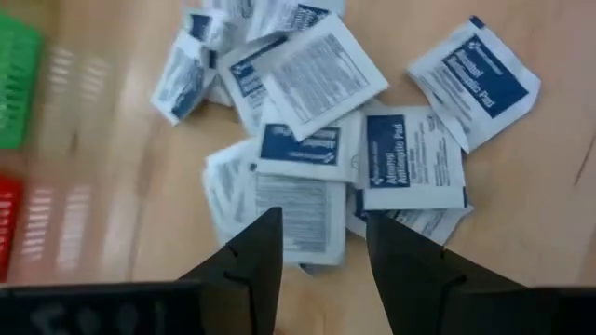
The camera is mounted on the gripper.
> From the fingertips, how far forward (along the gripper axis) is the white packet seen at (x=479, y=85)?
About 4.7 centimetres along the axis.
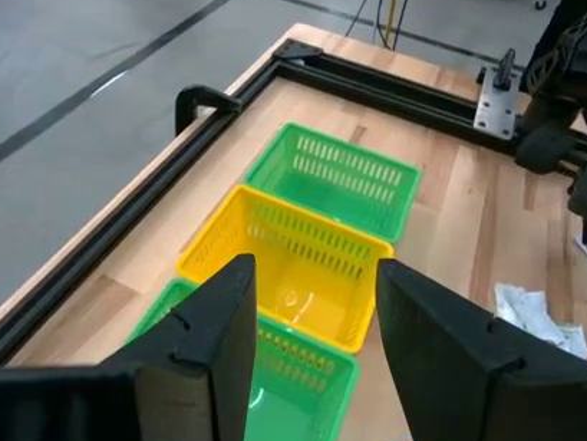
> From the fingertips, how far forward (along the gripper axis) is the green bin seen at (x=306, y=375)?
About 18.7 centimetres along the axis.
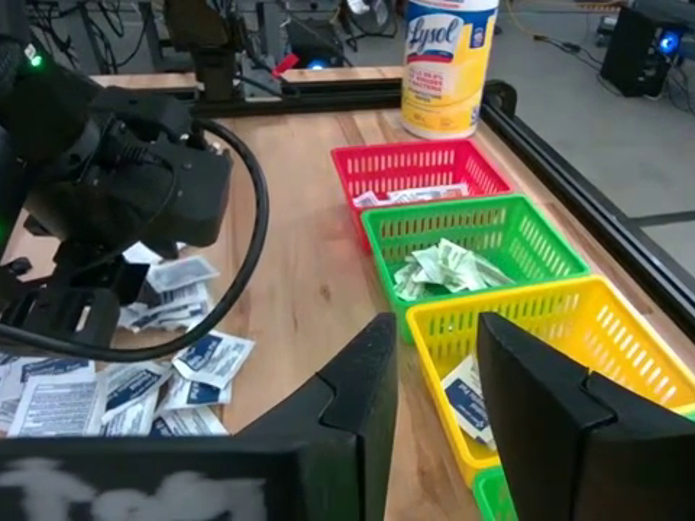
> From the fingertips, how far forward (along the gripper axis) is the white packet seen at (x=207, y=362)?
About 18.3 centimetres along the axis.
